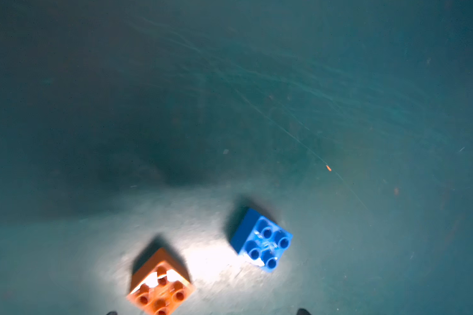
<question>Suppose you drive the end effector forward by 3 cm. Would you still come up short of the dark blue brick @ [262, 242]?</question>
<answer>yes</answer>
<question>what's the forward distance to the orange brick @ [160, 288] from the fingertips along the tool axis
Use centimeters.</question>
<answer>3.3</answer>
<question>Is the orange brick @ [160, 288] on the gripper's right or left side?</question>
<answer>left</answer>
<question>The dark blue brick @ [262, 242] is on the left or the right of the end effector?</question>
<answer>right</answer>
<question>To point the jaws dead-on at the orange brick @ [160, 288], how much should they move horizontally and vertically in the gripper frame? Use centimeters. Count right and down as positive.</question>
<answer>(-3.0, 2.9)</answer>
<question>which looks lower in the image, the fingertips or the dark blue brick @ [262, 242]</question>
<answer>the fingertips</answer>
